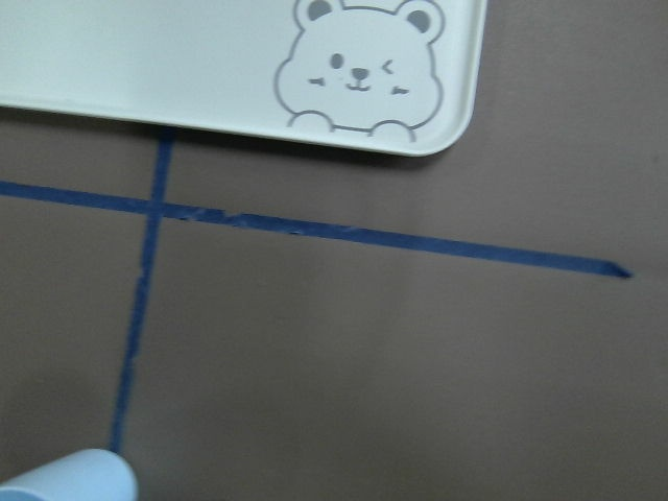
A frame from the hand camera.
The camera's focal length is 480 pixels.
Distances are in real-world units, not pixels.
### What is the distance between the spot at <262, 374> and the spot at <384, 223>, measured point to point?
Around 5.1 inches

### How far off is the spot at <141, 364> from whoever took this picture?
Around 12.9 inches

### how far away is the spot at <214, 255> from the camera in this shot
Around 12.9 inches

